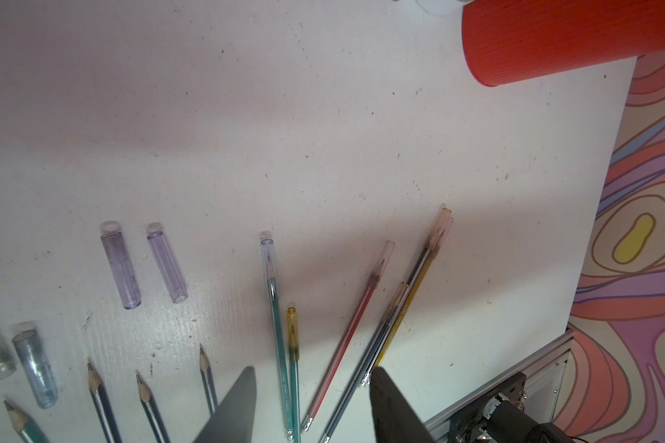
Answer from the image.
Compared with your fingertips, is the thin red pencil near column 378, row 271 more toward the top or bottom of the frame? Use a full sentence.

The thin red pencil near column 378, row 271 is closer to the top edge than the fingertips.

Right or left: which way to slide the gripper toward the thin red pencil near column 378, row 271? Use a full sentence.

The thin red pencil near column 378, row 271 lies to the gripper's right.

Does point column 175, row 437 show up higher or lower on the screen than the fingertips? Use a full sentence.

Point column 175, row 437 is lower in the photo.

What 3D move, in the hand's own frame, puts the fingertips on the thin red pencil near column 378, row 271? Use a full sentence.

In the end effector's own frame, reaching the thin red pencil near column 378, row 271 takes a move of 6.6cm to the right, 6.3cm down and 15.9cm forward.

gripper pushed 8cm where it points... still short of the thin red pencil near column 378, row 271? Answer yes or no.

yes

